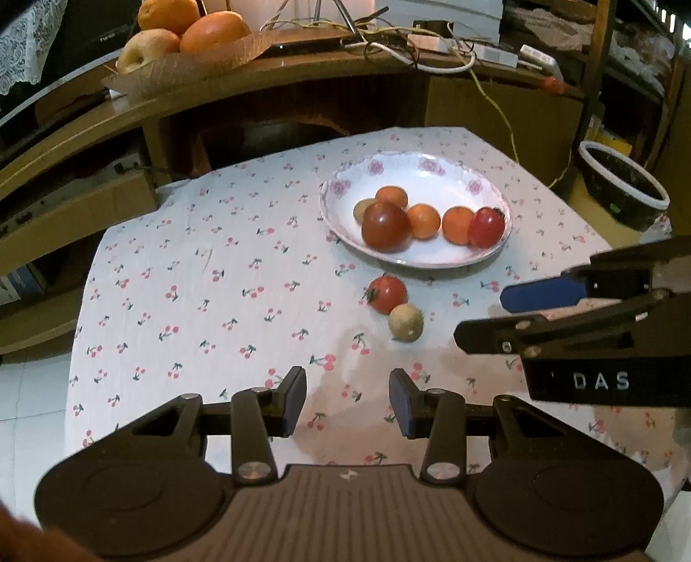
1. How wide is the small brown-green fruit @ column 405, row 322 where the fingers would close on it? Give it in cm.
2.5 centimeters
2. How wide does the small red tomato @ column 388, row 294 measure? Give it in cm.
2.9 centimeters
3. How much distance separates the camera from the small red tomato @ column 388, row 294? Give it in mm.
228 millimeters
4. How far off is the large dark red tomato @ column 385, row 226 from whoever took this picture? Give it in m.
0.248 meters
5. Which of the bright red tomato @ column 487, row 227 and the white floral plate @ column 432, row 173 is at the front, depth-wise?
the bright red tomato
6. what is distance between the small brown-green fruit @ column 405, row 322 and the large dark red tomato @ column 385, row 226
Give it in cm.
8.1 centimeters
